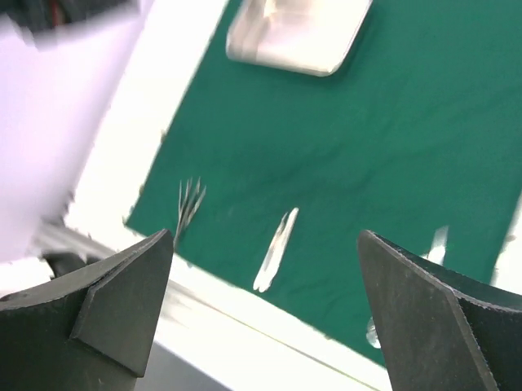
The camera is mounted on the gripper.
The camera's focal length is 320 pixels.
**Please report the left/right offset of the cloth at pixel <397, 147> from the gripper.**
189 millimeters right

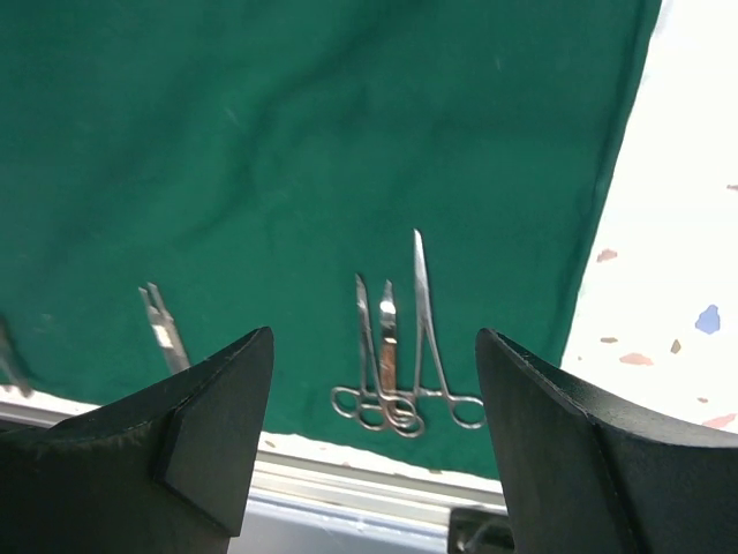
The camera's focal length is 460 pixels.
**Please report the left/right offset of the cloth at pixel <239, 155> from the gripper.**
75 millimeters left

